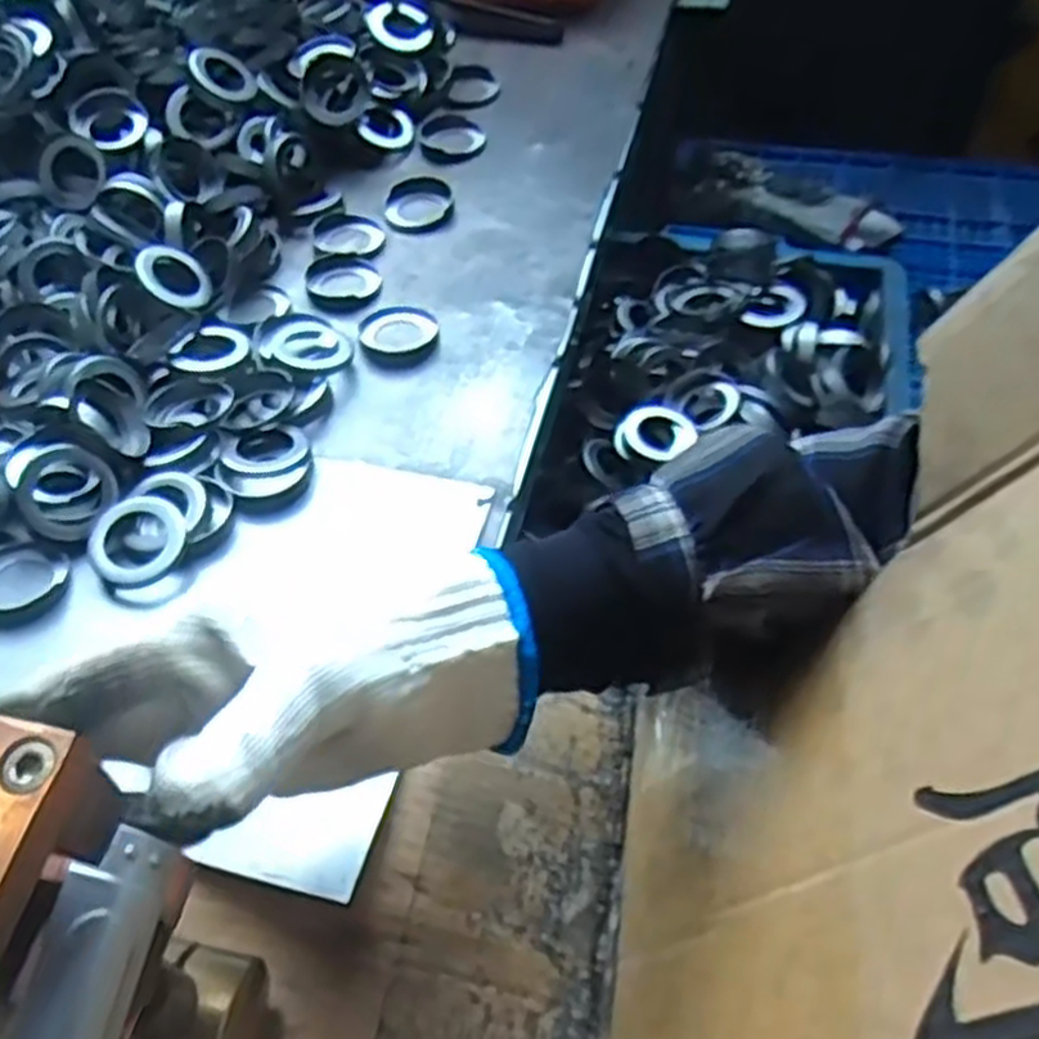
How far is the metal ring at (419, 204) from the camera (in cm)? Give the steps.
Endpoints: (384, 204), (454, 204)
True size ≈ 5.3 cm
Size in the image = 454 - 384 = 70 px
Focal length ≈ 970 px
Distance from the camera = focal length * true size / size in the image = 970 * 5.3 / 70 = 73.4 cm
